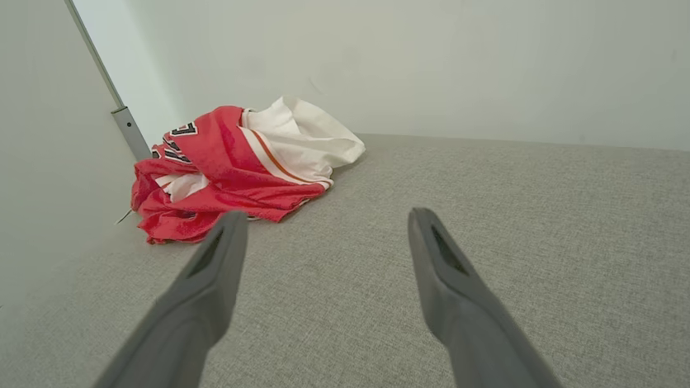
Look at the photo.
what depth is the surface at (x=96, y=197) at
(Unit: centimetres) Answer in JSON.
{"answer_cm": 102}

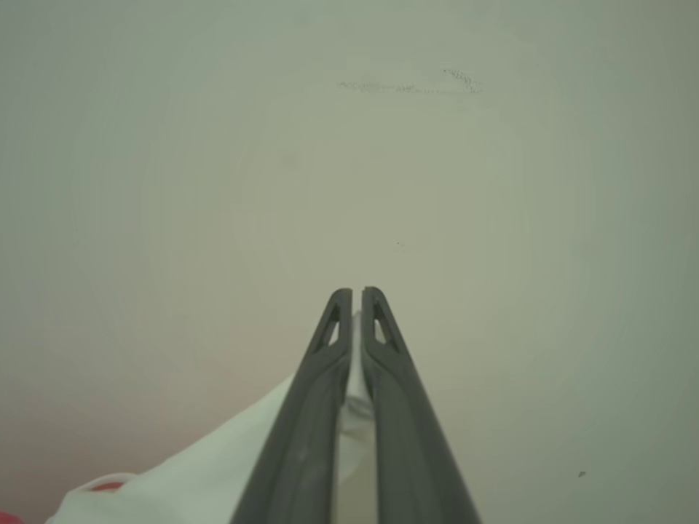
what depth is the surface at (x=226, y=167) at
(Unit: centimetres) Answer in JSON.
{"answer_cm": 31}

